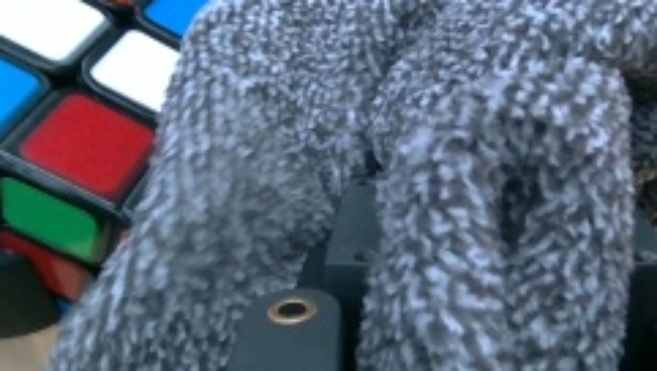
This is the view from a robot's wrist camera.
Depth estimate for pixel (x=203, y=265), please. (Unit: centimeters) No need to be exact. 10
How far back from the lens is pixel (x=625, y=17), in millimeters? 70
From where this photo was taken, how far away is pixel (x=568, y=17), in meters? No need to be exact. 0.07
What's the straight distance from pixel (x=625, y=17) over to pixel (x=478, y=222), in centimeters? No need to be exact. 3
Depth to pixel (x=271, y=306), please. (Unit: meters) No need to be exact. 0.07
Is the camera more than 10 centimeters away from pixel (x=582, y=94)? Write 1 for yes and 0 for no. 0
